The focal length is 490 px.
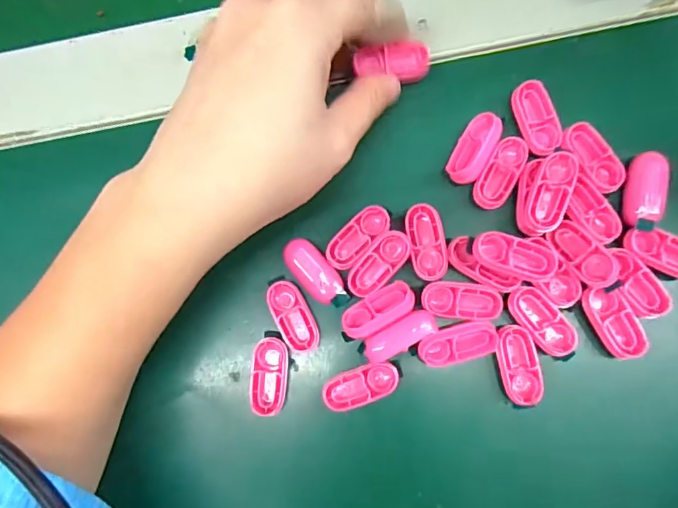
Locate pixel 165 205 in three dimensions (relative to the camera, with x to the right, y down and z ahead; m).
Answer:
(-0.059, -0.016, 0.165)

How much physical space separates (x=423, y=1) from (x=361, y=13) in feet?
0.243

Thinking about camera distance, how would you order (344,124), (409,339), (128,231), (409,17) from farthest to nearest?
(409,17) > (409,339) > (344,124) > (128,231)

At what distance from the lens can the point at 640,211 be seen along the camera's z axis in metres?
0.224

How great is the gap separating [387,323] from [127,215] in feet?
0.379

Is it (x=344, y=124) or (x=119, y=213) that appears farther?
(x=344, y=124)

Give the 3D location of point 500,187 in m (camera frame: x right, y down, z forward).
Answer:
(0.073, -0.030, 0.229)

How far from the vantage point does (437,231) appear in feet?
0.737

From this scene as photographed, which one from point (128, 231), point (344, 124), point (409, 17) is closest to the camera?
point (128, 231)

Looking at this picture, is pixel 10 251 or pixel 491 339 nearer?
pixel 491 339

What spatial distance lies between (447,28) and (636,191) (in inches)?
4.59

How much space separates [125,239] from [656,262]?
0.216m

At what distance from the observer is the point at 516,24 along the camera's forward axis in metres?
0.253

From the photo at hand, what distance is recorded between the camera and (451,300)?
222 mm

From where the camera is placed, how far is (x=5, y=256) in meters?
0.252

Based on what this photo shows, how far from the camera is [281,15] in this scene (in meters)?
0.166

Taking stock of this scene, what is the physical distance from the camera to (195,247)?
0.539 ft

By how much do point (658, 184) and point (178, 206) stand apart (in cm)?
20.3

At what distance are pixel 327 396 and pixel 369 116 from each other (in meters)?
0.122

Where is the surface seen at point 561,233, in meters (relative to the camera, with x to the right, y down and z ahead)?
(0.099, -0.009, 0.227)

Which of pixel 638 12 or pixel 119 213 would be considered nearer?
pixel 119 213

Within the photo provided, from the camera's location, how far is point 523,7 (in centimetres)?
25.2

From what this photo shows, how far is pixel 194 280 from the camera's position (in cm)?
17.5
